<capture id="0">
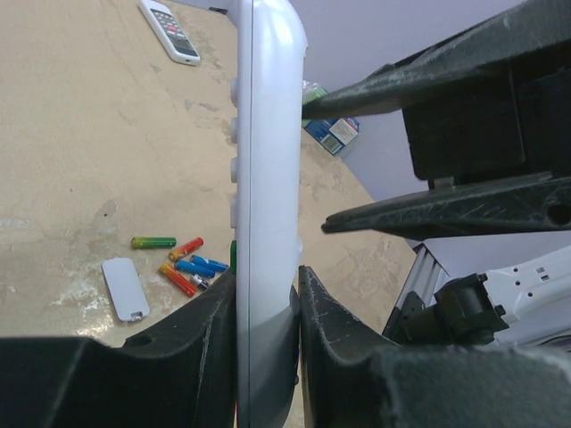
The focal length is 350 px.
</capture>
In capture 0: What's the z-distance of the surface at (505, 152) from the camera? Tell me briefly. Estimated at 148 millimeters.
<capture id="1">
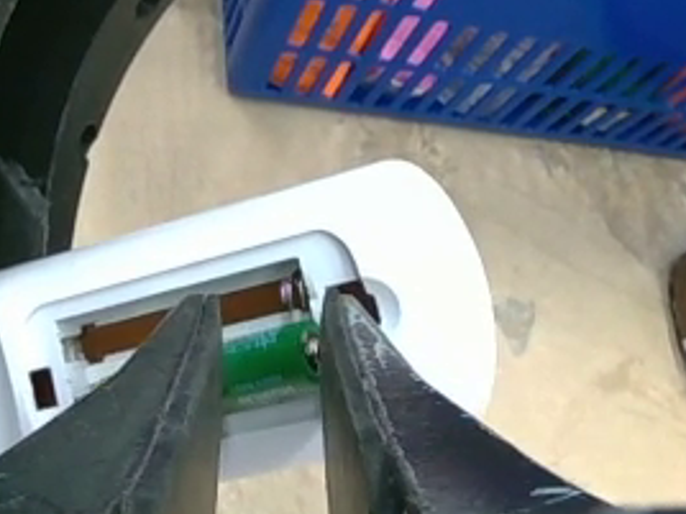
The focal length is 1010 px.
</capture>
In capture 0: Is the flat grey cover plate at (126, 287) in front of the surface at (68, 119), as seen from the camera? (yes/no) Yes
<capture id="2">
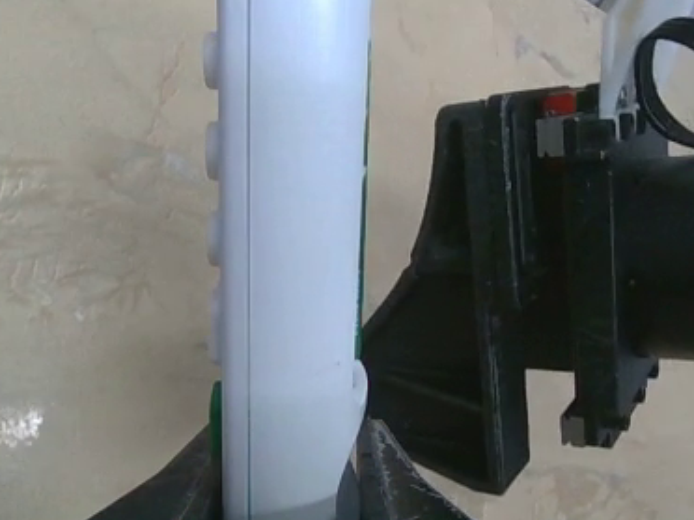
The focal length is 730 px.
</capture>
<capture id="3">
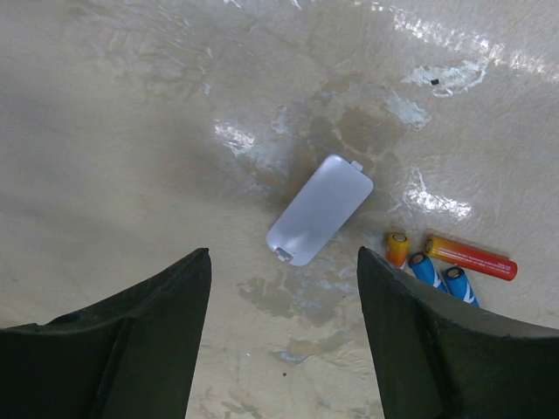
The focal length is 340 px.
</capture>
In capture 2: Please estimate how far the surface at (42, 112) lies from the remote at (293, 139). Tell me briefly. It's about 219 millimeters.
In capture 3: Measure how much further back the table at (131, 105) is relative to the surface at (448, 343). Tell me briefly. About 106 millimeters.
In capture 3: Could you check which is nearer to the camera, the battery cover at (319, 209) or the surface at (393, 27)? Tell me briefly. The surface at (393, 27) is closer.
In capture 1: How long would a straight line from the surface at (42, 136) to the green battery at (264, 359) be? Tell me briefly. Best guess: 70 millimeters.
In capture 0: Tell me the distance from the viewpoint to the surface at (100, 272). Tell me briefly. Close to 303 millimeters.
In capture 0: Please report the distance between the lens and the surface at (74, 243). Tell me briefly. The camera is 301 millimeters from the surface at (74, 243).
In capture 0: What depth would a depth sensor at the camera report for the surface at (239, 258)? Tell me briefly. Looks like 98 millimeters.
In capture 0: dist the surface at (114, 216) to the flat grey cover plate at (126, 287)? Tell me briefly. Roughly 78 millimeters.
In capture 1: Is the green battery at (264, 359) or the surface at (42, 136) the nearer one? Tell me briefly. The green battery at (264, 359) is nearer.
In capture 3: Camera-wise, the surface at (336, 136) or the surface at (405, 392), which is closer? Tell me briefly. That's the surface at (405, 392).
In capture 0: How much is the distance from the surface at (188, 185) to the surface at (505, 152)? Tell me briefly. I get 357 millimeters.
